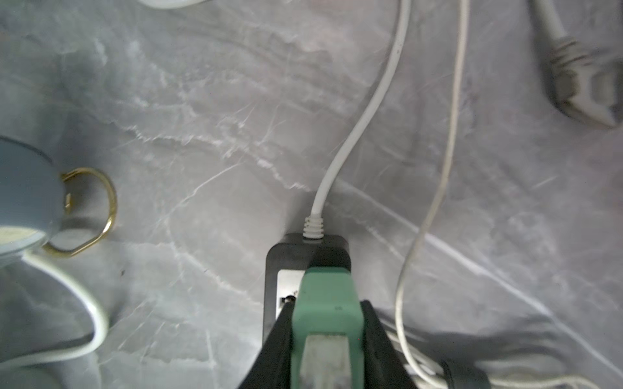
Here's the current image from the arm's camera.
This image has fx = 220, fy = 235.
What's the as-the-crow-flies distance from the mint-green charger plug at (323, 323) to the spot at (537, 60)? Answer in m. around 0.192 meters
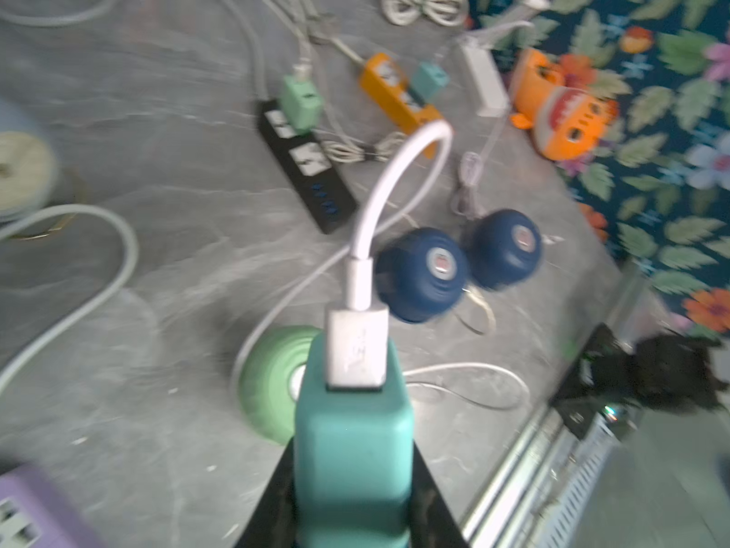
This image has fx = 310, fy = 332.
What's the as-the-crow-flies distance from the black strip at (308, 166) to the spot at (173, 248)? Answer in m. around 0.166 meters
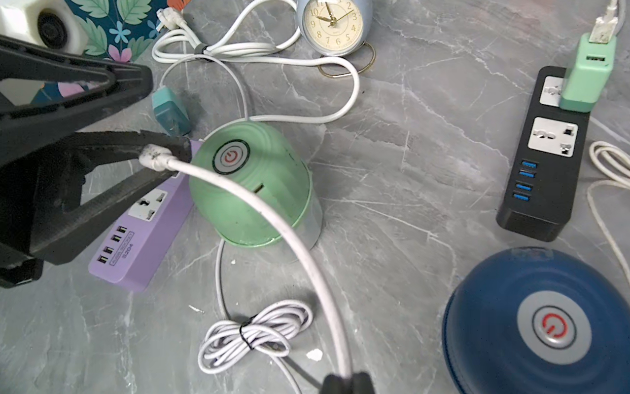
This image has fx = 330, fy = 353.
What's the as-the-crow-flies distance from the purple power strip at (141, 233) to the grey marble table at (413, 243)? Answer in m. around 0.270 meters
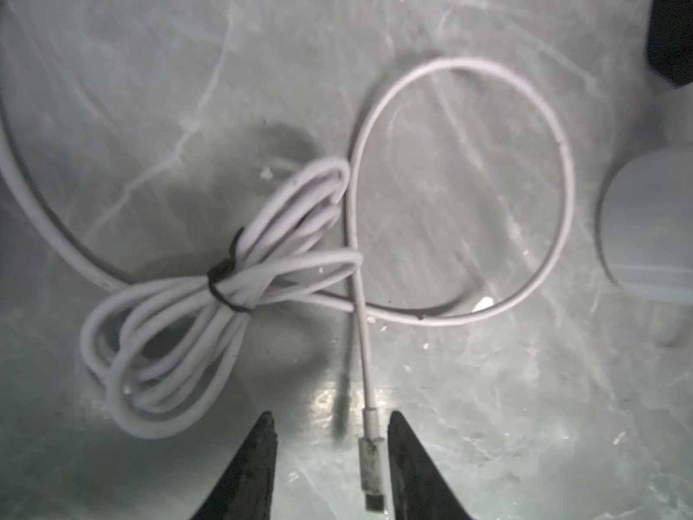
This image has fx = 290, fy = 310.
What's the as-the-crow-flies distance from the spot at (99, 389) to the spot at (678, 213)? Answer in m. around 0.256 meters
